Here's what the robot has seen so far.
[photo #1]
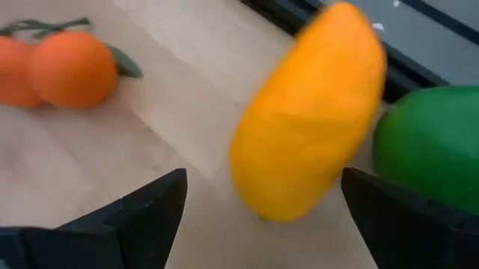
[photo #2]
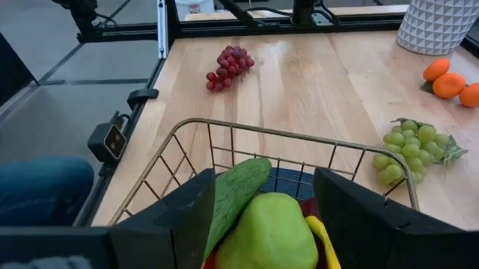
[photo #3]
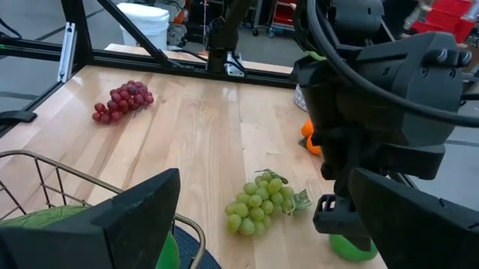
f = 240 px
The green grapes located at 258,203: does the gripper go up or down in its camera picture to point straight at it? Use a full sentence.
The gripper, to aim squarely at the green grapes located at 258,203, must move in the image down.

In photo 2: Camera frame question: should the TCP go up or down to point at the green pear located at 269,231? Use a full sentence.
For pointing at the green pear located at 269,231, the required shift in the wrist image is down.

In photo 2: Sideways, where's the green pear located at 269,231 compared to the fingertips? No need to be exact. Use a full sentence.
The lateral offset of the green pear located at 269,231 from the gripper fingertips is 11 millimetres right.

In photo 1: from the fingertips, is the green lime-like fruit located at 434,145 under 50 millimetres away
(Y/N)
N

